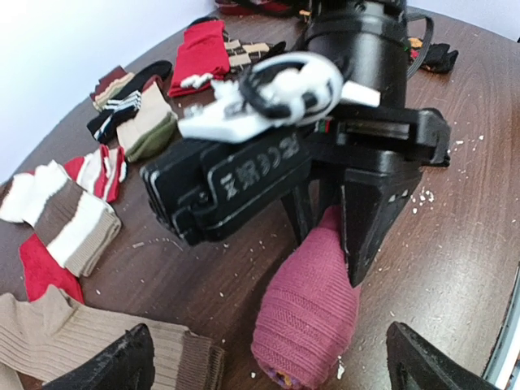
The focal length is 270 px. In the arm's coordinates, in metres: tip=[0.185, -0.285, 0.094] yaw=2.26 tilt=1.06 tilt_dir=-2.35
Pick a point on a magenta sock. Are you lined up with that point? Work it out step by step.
Magenta sock: pixel (307, 316)
Where the gripper would land if it went straight down: (281, 348)
Gap right in the picture ≈ 0.013 m
Gap up in the picture ≈ 0.015 m
Picture right, in the arm's axes = (cos(yaw), sin(yaw)) = (cos(2.26), sin(2.26)) = (-0.636, 0.772)
Picture up, in the arm's axes = (-sin(yaw), cos(yaw)) = (-0.772, -0.636)
Move = gap right * picture right + gap up * picture up = 0.013 * (-0.636, 0.772) + 0.015 * (-0.772, -0.636) = (-0.020, 0.000) m
Target = tip + move = (0.185, -0.285) + (-0.020, 0.000) = (0.165, -0.285) m
Distance to move = sqrt((-0.020)^2 + 0.000^2) = 0.02000 m
Lined up (within 0.02 m)? 0.02000 >= 0.02, so no
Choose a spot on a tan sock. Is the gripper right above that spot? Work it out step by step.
Tan sock: pixel (53, 333)
Where the gripper would land if it went straight down: (281, 348)
Gap right in the picture ≈ -0.202 m
Gap up in the picture ≈ -0.008 m (measured in the arm's xy plane; from this camera angle, the point appears above the landing spot)
Picture right, in the arm's axes = (cos(yaw), sin(yaw)) = (cos(2.26), sin(2.26)) = (-0.636, 0.772)
Picture up, in the arm's axes = (-sin(yaw), cos(yaw)) = (-0.772, -0.636)
Move = gap right * picture right + gap up * picture up = -0.202 * (-0.636, 0.772) + (-0.008) * (-0.772, -0.636) = (0.135, -0.151) m
Target = tip + move = (0.185, -0.285) + (0.135, -0.151) = (0.320, -0.436) m
Distance to move = sqrt(0.135^2 + (-0.151)^2) = 0.203 m
Lined up (within 0.02 m)? 0.203 >= 0.02, so no
